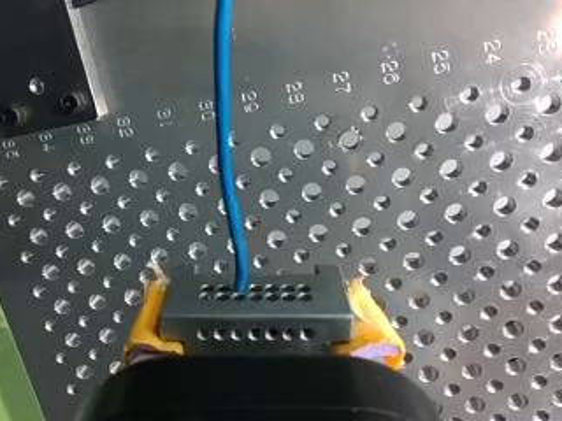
From the camera, how far is the spot at column 336, row 65, in mm? Use a full sentence.
The camera is separated from the spot at column 336, row 65 by 226 millimetres.
How far away does the spot at column 134, row 74 sit from the point where this was shot, in mm? Use a full sentence.
The spot at column 134, row 74 lies at roughly 234 millimetres from the camera.
What's the camera's distance to the spot at column 513, row 306, in mm? Use a full sentence.
The depth of the spot at column 513, row 306 is 250 millimetres.
How far does the camera sit from the spot at column 137, row 85, in mm? Use a full sentence.
The estimated depth of the spot at column 137, row 85 from the camera is 236 millimetres.
How far is the spot at column 540, row 114 from where the picture was taken, in mm? Use a full sentence.
The spot at column 540, row 114 sits 225 millimetres from the camera.
400 millimetres: is the spot at column 517, row 130 farther than that from the camera? True or false?
false
How far away does the spot at column 130, row 172 sit from the point where this was shot, in mm? Use a full sentence.
In this image, the depth of the spot at column 130, row 172 is roughly 248 millimetres.
